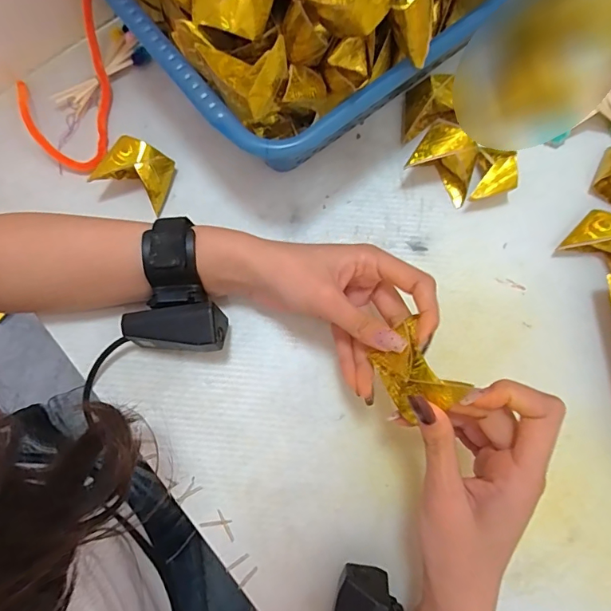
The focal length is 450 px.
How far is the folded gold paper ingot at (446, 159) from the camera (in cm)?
37.1
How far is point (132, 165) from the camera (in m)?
0.357
